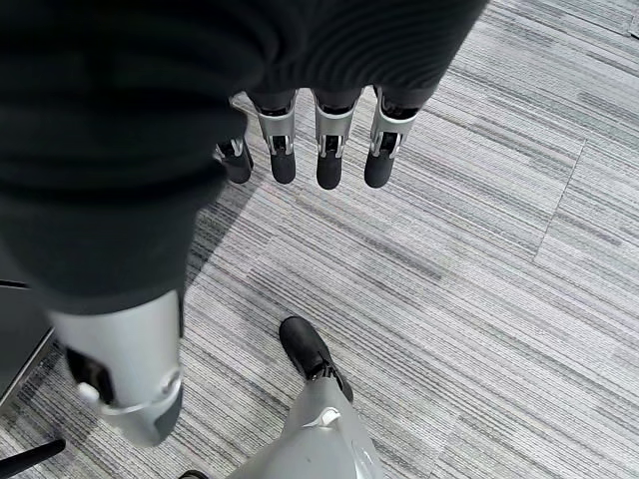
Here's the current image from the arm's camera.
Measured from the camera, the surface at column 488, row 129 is 67.3 centimeters away.
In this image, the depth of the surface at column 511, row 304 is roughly 58.7 centimeters.
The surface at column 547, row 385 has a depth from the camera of 55.1 centimeters.
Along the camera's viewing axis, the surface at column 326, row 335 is 60.2 centimeters out.
